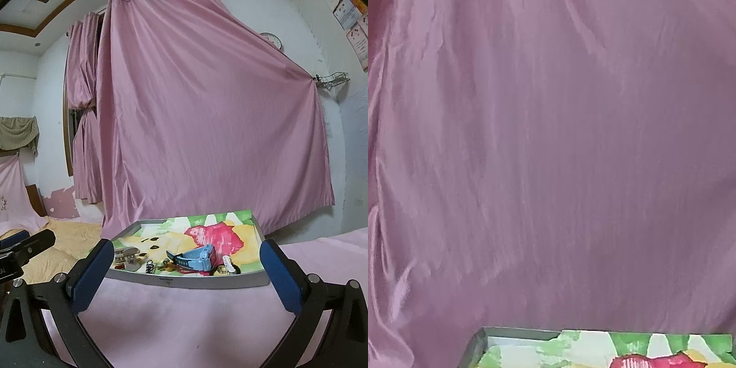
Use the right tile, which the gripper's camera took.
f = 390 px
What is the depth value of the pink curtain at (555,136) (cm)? 107.1
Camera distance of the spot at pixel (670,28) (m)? 1.102
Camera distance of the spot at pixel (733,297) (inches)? 41.1
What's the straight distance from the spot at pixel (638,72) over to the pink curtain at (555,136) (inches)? 12.5
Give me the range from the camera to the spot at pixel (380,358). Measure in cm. 70.4
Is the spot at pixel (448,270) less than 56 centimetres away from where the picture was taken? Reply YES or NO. NO
